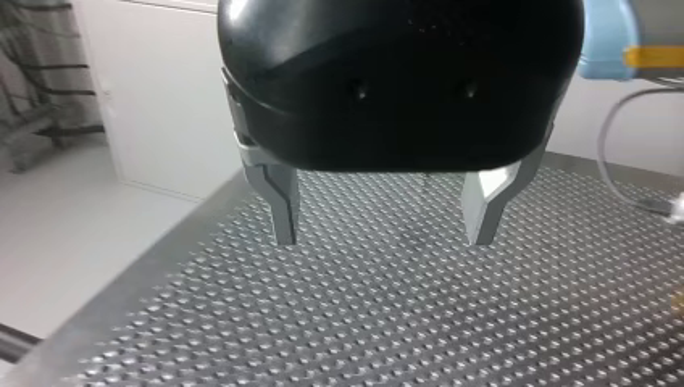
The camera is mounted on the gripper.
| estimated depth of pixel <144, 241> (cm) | 168.9 |
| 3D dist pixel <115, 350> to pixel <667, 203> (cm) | 71.7 |
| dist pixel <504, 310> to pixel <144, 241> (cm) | 146.6 |
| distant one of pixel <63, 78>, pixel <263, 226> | pixel <63, 78> |
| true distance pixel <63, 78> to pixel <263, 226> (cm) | 185.6 |
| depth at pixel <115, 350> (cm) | 43.3 |
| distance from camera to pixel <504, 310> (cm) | 49.9 |
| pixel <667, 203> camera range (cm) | 69.4 |
